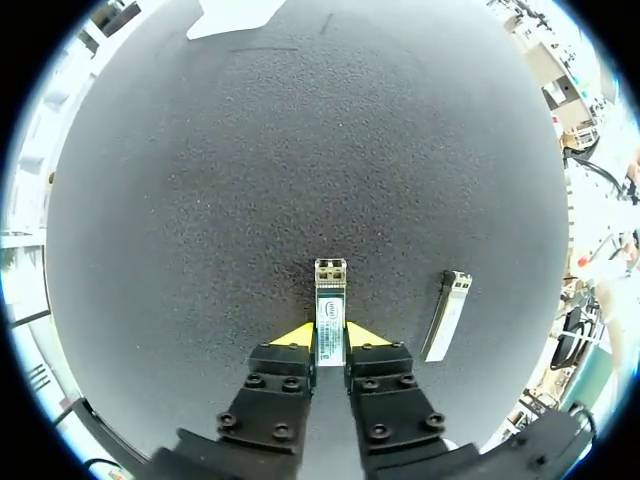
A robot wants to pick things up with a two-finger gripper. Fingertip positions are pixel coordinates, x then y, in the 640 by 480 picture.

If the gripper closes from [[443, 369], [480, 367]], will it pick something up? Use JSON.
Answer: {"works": false, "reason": "misses"}

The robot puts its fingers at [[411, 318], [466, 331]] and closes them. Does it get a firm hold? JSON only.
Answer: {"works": true}

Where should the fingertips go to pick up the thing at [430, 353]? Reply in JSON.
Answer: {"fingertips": [[422, 315], [464, 319]]}

